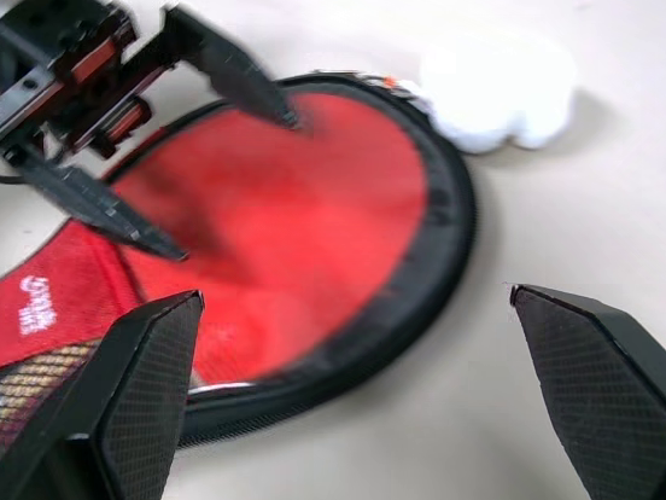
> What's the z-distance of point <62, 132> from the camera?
Roughly 0.184 m from the viewpoint.
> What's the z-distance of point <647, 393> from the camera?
Roughly 0.065 m from the viewpoint.
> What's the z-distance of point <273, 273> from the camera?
Roughly 0.187 m from the viewpoint.
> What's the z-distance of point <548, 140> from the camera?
Roughly 0.216 m from the viewpoint.
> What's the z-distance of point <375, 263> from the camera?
Roughly 0.184 m from the viewpoint.
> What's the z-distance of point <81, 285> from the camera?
Roughly 0.196 m from the viewpoint.
